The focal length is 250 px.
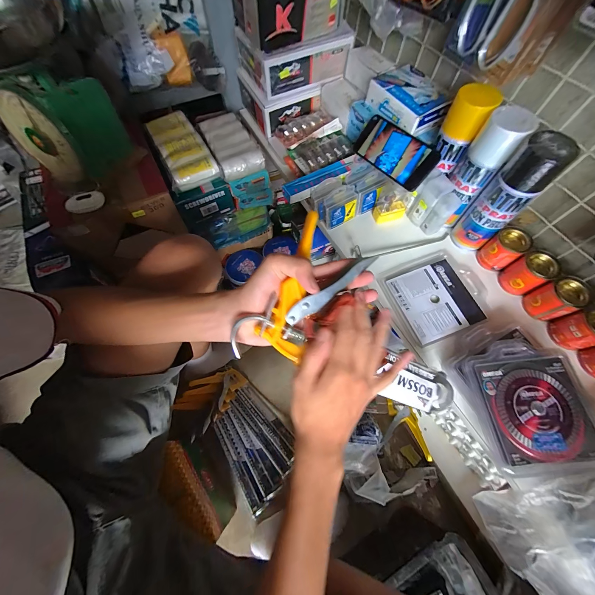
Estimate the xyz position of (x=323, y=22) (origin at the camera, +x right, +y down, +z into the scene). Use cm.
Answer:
(5.4, -56.9, 52.0)

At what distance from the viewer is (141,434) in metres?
0.382

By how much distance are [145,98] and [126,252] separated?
395 millimetres

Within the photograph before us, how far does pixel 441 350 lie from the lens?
43.2 centimetres

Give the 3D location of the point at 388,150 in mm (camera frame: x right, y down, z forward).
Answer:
(176, -283, 485)

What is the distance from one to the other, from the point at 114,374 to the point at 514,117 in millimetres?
663

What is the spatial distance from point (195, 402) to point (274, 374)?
0.734 ft

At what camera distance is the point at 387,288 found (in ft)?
1.566

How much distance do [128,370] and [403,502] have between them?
2.328 feet

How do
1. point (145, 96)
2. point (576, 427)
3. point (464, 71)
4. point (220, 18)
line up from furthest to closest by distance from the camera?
point (145, 96) > point (220, 18) > point (464, 71) > point (576, 427)

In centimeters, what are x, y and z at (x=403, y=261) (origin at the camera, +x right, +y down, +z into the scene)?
(21.5, -7.2, 50.7)

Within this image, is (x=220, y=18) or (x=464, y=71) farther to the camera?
(x=220, y=18)

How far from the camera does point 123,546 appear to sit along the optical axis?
1.064 feet

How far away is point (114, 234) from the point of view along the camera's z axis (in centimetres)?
51.6

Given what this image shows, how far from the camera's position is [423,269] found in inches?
19.29

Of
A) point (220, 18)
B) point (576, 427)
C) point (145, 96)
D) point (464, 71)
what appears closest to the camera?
point (576, 427)

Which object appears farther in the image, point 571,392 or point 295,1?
point 295,1

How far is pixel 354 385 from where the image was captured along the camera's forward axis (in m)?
0.254

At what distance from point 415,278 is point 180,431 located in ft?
2.149

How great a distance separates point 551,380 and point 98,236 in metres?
0.825

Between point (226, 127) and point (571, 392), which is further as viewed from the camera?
point (226, 127)

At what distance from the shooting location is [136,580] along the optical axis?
0.997 ft

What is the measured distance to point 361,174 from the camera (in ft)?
1.707
